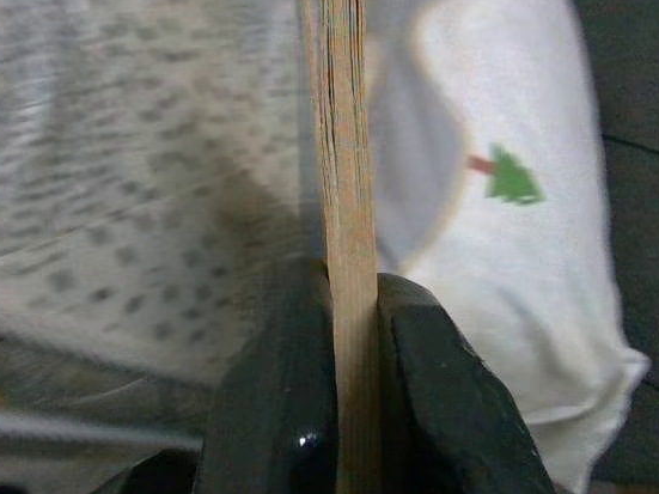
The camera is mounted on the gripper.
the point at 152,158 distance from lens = 18.7cm
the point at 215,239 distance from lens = 21.4cm
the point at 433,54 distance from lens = 34.3cm
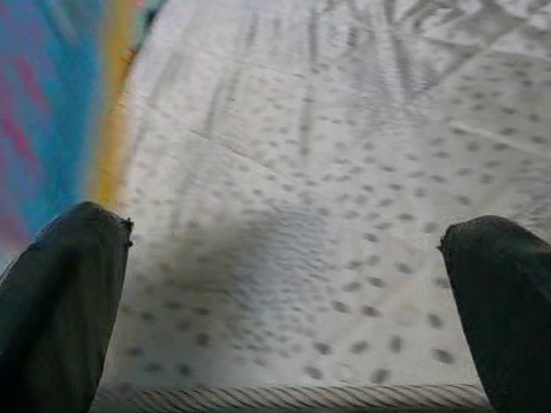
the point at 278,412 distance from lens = 20.2cm
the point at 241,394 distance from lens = 20.9cm
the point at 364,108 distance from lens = 34.9cm
